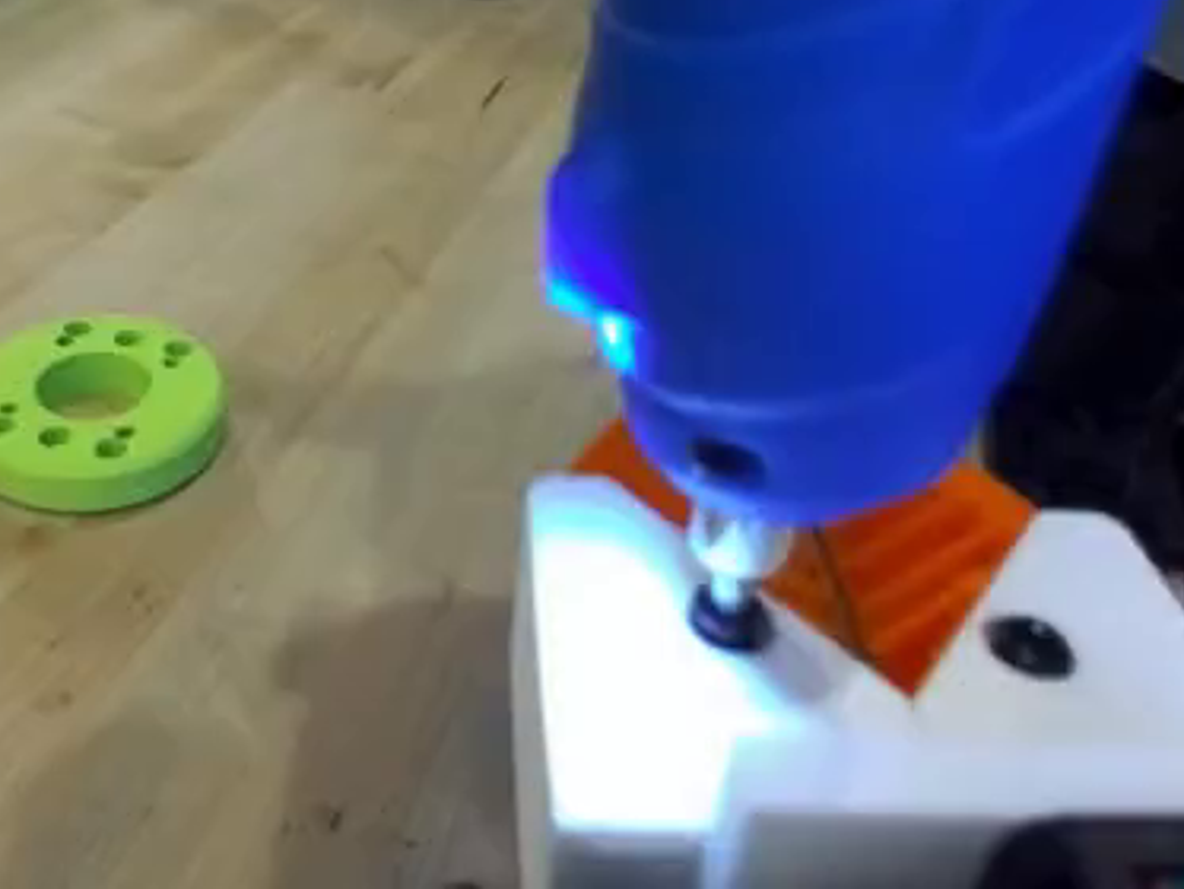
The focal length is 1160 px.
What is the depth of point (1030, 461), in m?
0.463
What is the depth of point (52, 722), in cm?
31.6
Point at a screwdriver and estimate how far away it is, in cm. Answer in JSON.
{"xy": [864, 96], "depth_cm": 11.2}
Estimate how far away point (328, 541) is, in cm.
38.3
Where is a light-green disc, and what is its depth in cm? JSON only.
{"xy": [90, 414], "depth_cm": 41.1}
